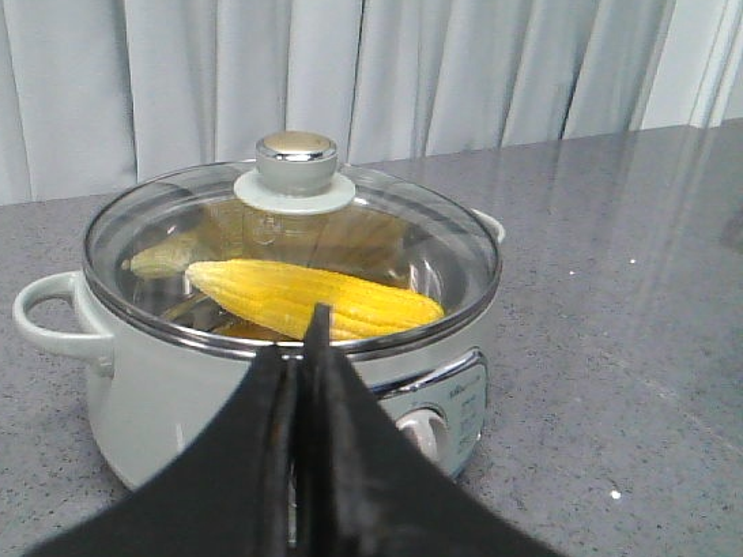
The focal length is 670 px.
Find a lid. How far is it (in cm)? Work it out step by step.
Pixel: (290, 213)
Edge pixels: (85, 242), (497, 246)
Size in the image = √((497 - 85)² + (246 - 242)²) = 412 px
True size ≈ 23.2 cm
Depth = focal length × true size / size in the image = 670 × 23.2 / 412 = 37.7 cm
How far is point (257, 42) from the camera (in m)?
0.793
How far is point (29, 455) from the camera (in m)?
0.416
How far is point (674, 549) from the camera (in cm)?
37.1
